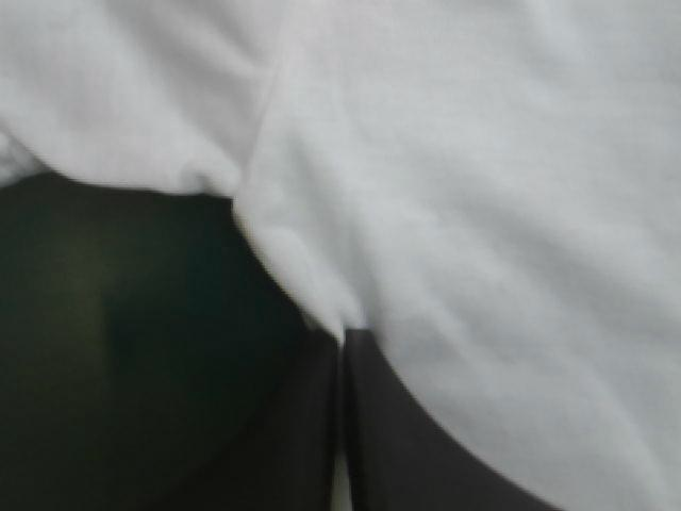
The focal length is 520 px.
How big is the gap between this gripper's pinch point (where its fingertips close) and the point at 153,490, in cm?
5.1

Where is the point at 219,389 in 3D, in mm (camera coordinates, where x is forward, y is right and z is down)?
(119, -26, 36)

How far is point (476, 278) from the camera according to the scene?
4.35 inches

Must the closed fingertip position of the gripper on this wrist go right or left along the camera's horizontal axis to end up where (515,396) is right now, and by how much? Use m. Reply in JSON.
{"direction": "right", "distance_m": 0.037}

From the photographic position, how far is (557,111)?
4.20 inches

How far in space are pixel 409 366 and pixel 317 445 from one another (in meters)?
0.043

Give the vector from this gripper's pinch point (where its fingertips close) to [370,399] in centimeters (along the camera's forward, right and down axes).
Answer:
(-3.4, 0.4, -0.4)

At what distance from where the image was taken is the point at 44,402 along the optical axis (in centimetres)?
11.7

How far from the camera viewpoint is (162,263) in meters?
0.116

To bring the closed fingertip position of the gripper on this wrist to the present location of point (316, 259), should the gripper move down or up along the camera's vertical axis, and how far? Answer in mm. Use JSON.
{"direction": "up", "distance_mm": 25}

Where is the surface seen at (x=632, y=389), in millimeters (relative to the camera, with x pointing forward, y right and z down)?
(116, 65, 35)

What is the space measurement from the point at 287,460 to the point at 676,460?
0.318 feet

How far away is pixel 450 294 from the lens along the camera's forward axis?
110 mm

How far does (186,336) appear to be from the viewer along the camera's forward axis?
0.117m

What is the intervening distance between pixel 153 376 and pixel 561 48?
0.359 feet

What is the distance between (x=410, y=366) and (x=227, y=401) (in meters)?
0.042

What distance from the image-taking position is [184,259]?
11.7 cm

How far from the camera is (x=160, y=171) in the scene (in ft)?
0.361

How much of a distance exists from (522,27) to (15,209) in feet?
0.366

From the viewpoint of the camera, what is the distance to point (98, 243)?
0.116 m

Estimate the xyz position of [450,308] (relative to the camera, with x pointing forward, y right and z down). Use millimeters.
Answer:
(111, 24, 17)
